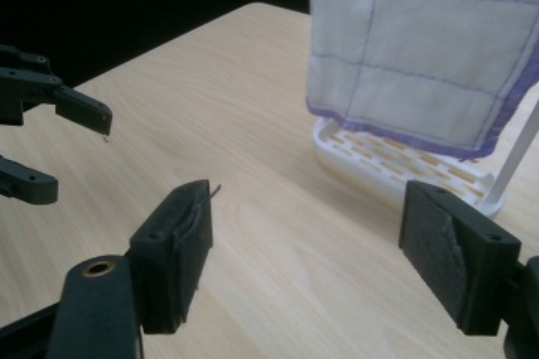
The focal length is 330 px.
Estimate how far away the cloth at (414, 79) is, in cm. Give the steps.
Real size ≈ 12.8 cm
Edge pixels: (309, 79), (538, 79)
Size in pixels = 538 − 309 = 229 px
Distance from the camera = focal length × real size ÷ size in pixels = 330 × 12.8 ÷ 229 = 18.4 cm
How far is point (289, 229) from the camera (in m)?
0.268
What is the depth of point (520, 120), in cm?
31.3
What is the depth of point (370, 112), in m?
0.212
